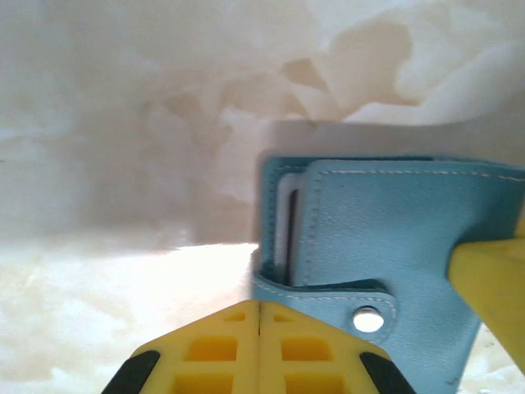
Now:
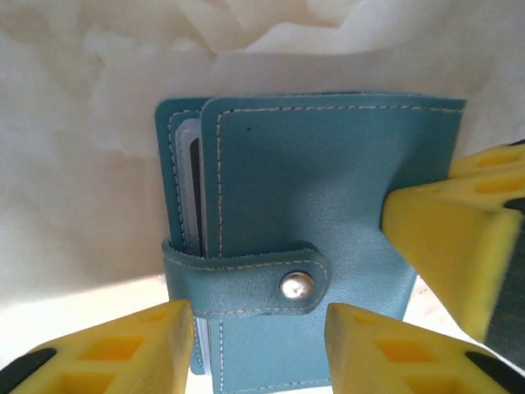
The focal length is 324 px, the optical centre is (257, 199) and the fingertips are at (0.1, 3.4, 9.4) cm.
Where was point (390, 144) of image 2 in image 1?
[459, 204]
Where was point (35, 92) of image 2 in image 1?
[181, 150]
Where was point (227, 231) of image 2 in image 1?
[312, 267]
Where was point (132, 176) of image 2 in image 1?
[238, 215]
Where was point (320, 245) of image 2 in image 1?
[390, 286]
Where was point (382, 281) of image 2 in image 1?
[446, 325]
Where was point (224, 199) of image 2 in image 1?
[313, 241]
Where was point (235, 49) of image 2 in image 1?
[333, 121]
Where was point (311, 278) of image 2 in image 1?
[380, 315]
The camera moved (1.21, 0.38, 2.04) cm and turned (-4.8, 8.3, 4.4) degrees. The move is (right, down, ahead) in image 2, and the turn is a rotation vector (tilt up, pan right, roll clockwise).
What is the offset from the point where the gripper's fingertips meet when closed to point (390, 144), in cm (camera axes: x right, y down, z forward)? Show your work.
In image 1: (459, 204)
Lens distortion: small
Corrected for the turn = (459, 204) rotated by (4.8, -8.3, -4.4) degrees = (398, 165)
Parallax in y = 165 - 144 = 21 px
Pixels from centre = 165 - 199 = -34 px
Depth = (focal length · move down - pixels from centre · move ahead) / parallax = (324 · 0.38 - (-34) · 2.04) / 21 = (123.12 - (-69.36)) / 21 = 192.48 / 21 = 9.2 cm
Right of the camera = (x - centre x) · depth / focal length = (390 - 257) · 9.2 / 324 = 3.8 cm
Down from the camera = (y - centre y) · depth / focal length = (144 - 199) · 9.2 / 324 = -1.6 cm
From the fingertips = (right, down, depth) - fingertips = (3.8, -1.6, 9.2) - (0.1, 3.4, 9.4) = (3.7, -5.0, -0.2) cm
Is that point where the fingertips would close? no
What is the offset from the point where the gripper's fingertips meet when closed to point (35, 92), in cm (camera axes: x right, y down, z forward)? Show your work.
In image 1: (181, 150)
Lens distortion: small
Corrected for the turn = (181, 150) rotated by (4.8, -8.3, -4.4) degrees = (123, 127)
Parallax in x = 123 - 35 = 88 px
Pixels from centre = 123 - 257 = -134 px
Depth = (focal length · move right - pixels from centre · move ahead) / parallax = (324 · 1.21 - (-134) · 2.04) / 88 = (392.04 - (-273.36)) / 88 = 665.4 / 88 = 7.6 cm
Right of the camera = (x - centre x) · depth / focal length = (35 - 257) · 7.6 / 324 = -5.2 cm
Down from the camera = (y - centre y) · depth / focal length = (92 - 199) · 7.6 / 324 = -2.5 cm
From the fingertips = (right, down, depth) - fingertips = (-5.2, -2.5, 7.6) - (0.1, 3.4, 9.4) = (-5.3, -5.9, -1.8) cm
Is that point where the fingertips would close? no
